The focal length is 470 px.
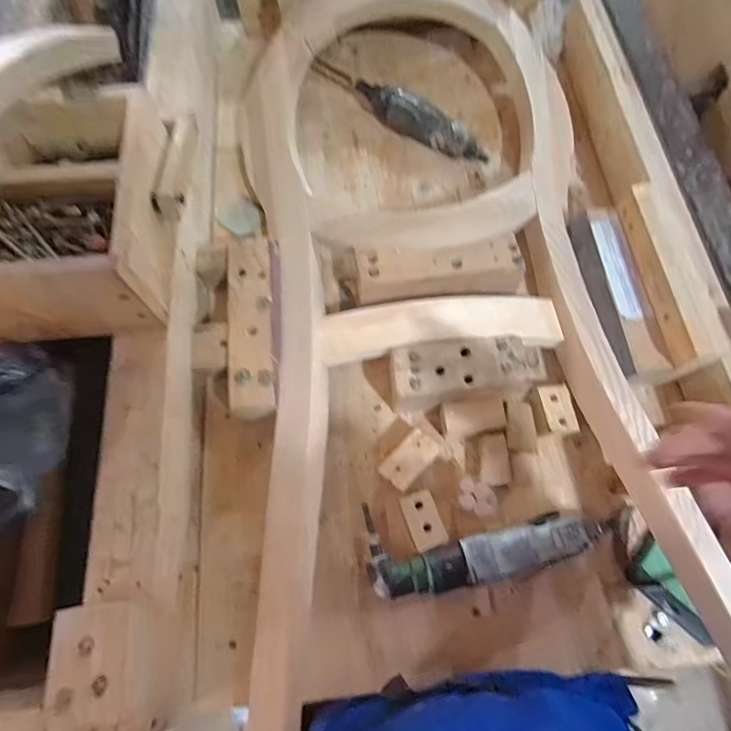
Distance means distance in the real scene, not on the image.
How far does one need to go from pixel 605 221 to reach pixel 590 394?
0.226 metres

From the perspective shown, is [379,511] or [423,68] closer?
[379,511]

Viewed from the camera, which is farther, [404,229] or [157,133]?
[404,229]

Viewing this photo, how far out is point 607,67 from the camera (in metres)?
0.656

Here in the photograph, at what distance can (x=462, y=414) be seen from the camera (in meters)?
0.526

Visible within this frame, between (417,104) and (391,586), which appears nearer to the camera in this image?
(391,586)

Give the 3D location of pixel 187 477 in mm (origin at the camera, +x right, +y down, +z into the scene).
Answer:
(-186, 117, 487)

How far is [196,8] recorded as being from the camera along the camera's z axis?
68.4cm

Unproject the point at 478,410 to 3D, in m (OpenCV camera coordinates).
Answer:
(0.128, 0.051, 0.528)

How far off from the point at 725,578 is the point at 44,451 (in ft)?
1.856

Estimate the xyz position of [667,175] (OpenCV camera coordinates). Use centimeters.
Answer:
(37.4, -23.6, 57.8)

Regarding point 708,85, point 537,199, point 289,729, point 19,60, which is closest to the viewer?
point 289,729

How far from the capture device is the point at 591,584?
19.15 inches

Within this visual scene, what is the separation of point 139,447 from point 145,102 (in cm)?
35.0

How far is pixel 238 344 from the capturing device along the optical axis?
527 mm

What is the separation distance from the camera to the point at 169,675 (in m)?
0.411

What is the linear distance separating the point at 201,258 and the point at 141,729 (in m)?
0.473

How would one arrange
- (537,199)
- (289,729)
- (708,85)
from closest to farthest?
1. (289,729)
2. (537,199)
3. (708,85)

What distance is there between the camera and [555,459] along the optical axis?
0.532 meters

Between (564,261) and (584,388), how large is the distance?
173 millimetres

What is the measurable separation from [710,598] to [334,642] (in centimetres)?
33.5

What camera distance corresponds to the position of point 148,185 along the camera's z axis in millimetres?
453

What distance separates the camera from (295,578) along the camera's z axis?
0.404m
